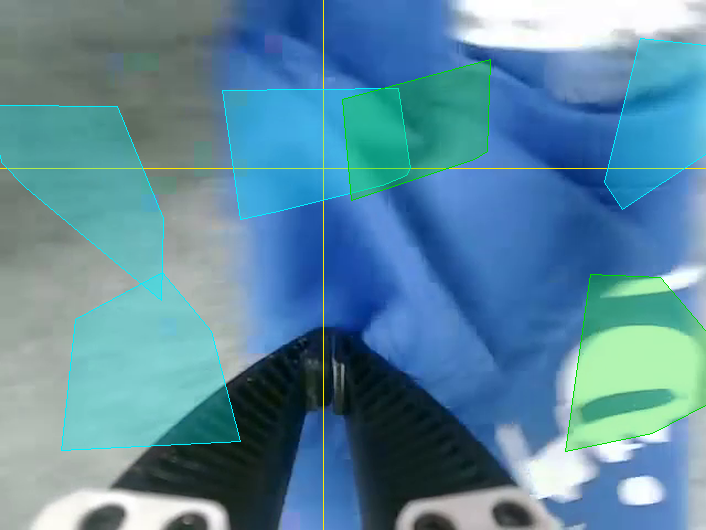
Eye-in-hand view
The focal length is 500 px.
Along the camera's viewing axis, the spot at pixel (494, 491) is 7.7 centimeters out.
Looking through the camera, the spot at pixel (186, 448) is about 8.7 centimeters away.
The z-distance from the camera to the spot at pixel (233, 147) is 13.0 centimeters.
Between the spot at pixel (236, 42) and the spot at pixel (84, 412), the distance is 12.2 centimeters.
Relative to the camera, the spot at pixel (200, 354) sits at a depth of 15.3 centimeters.
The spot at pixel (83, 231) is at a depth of 13.7 centimeters.
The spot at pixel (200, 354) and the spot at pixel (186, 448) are 6.9 centimeters apart.
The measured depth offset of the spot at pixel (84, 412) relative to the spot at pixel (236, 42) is 3.8 centimeters.
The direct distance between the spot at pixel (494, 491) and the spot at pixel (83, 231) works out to 12.2 centimeters.
